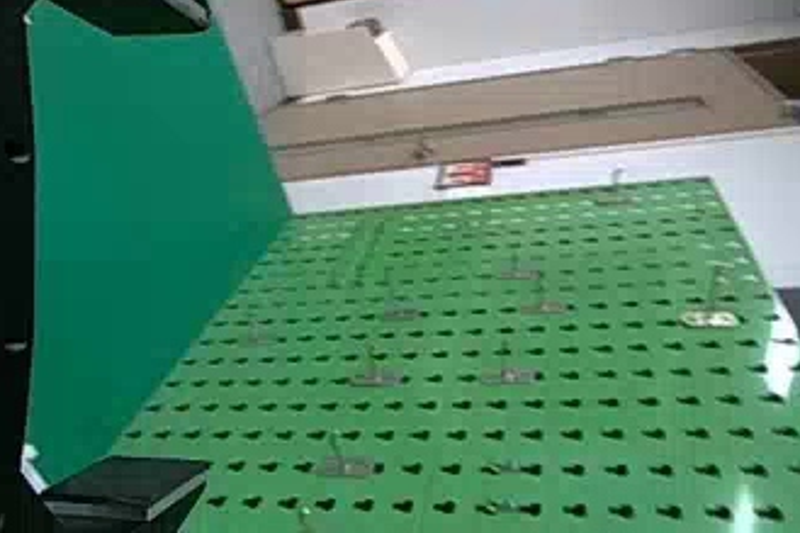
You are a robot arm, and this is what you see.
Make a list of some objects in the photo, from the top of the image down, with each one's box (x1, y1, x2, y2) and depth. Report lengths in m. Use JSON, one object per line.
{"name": "green panel", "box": [29, 2, 287, 479], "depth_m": 0.897}
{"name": "beige box", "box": [272, 27, 409, 97], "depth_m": 2.611}
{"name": "beige box", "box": [265, 51, 793, 180], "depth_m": 1.855}
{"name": "metal pegboard hook", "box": [593, 168, 635, 207], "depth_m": 1.152}
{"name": "metal pegboard hook", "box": [498, 248, 542, 280], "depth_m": 0.973}
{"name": "metal pegboard hook", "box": [681, 263, 742, 329], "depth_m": 0.787}
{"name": "metal pegboard hook", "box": [384, 268, 423, 321], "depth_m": 0.933}
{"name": "metal pegboard hook", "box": [523, 273, 569, 314], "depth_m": 0.877}
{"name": "metal pegboard hook", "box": [481, 341, 540, 385], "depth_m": 0.756}
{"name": "metal pegboard hook", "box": [350, 343, 404, 387], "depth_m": 0.800}
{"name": "metal pegboard hook", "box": [316, 431, 374, 479], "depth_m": 0.675}

